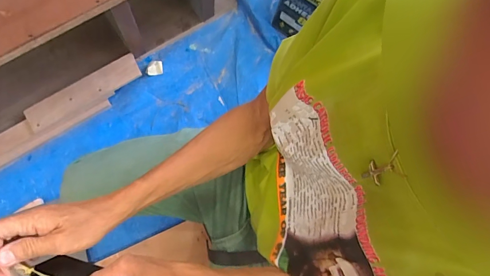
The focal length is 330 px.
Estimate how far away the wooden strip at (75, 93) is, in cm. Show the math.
Edges: (28, 124), (137, 64)
Actual size ≈ 33.1 cm
Size in pixels = √((137 − 28)² + (124 − 64)²) = 124 px
Depth = focal length × actual size / size in pixels = 330 × 33.1 / 124 = 88.1 cm
